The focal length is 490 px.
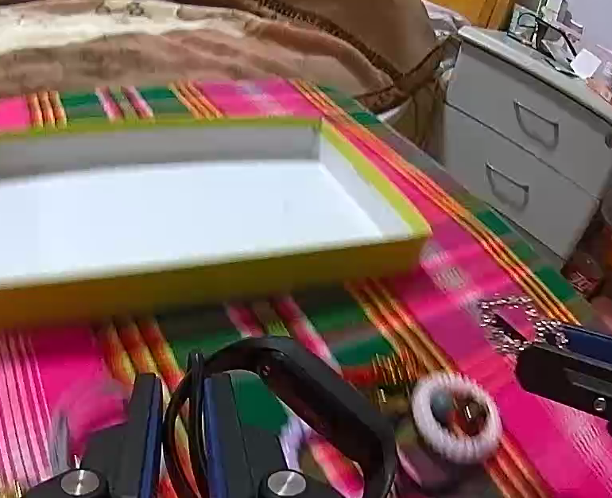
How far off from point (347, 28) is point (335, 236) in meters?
0.74

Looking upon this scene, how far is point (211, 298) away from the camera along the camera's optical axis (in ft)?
0.82

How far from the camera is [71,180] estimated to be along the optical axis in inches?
11.87

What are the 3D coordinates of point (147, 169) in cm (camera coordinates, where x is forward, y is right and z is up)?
(33.1, -11.1, 5.7)

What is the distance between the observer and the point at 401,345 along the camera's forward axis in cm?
26.8

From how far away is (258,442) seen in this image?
0.09 metres

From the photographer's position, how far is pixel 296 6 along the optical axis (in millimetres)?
958

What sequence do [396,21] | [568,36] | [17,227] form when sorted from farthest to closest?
[568,36]
[396,21]
[17,227]

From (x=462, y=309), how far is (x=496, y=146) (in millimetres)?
734

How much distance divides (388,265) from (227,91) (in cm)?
28.2

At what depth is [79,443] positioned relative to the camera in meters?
0.17

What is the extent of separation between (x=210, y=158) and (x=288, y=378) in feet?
0.86

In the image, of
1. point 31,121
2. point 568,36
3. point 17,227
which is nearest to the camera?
point 17,227

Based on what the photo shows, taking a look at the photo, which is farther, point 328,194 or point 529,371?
point 328,194

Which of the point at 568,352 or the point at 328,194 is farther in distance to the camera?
the point at 328,194

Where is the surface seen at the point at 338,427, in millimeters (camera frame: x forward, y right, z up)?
(129, 11, -49)

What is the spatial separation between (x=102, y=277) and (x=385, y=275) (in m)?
0.18

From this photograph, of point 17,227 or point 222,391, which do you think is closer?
point 222,391

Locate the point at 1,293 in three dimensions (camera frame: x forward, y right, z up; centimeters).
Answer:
(18.6, -13.3, -2.0)

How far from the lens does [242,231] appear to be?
0.997 ft

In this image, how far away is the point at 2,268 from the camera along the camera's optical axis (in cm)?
22.6

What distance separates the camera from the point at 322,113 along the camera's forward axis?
0.50 metres

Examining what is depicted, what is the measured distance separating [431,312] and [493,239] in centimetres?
13.0
